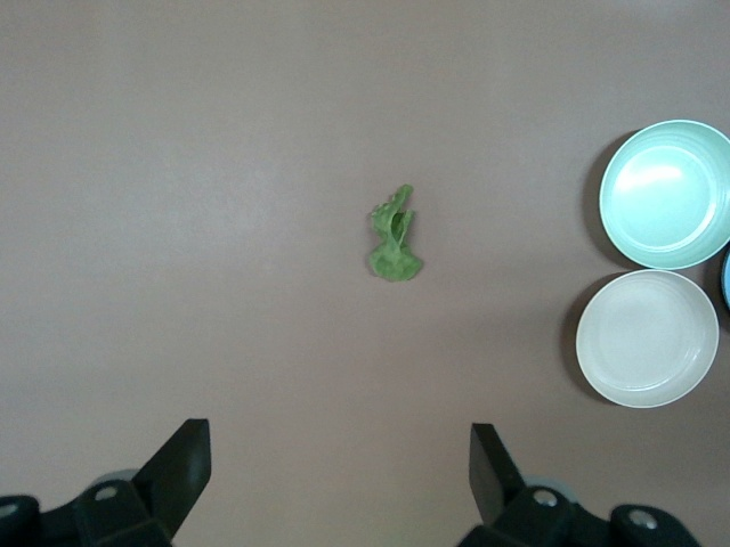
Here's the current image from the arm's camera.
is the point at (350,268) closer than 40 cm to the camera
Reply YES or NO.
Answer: NO
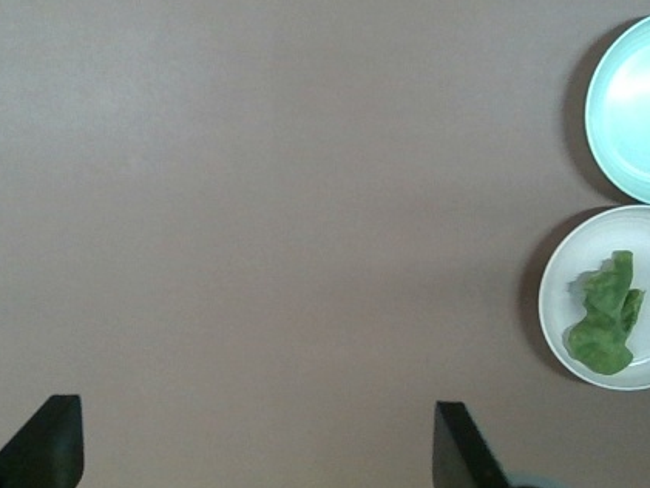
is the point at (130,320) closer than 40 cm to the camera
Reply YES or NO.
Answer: NO
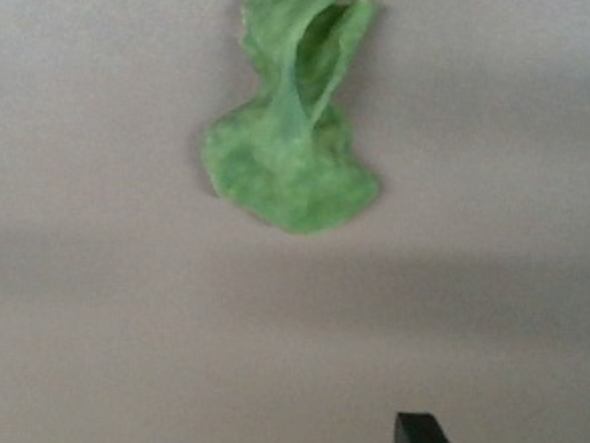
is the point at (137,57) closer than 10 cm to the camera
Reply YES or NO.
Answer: NO
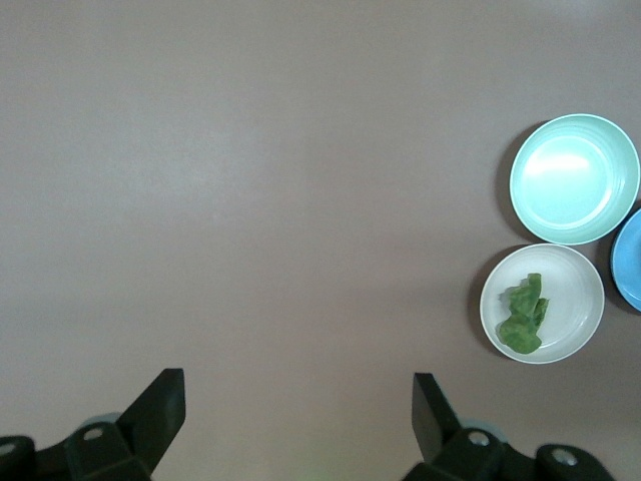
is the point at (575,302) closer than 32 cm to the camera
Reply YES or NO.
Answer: NO
